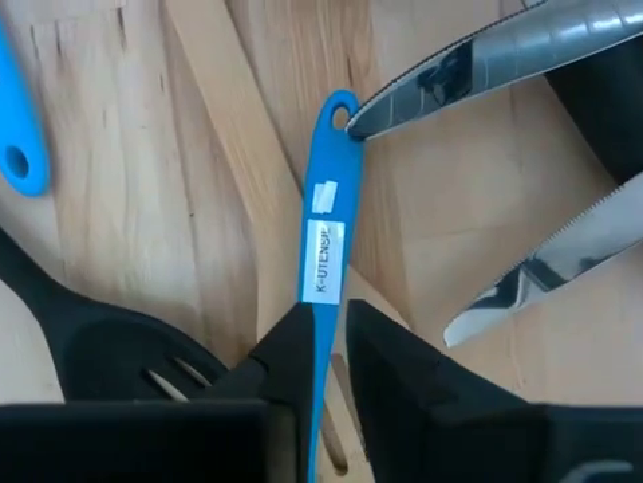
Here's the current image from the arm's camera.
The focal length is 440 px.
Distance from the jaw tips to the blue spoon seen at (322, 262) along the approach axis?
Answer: 3.3 centimeters
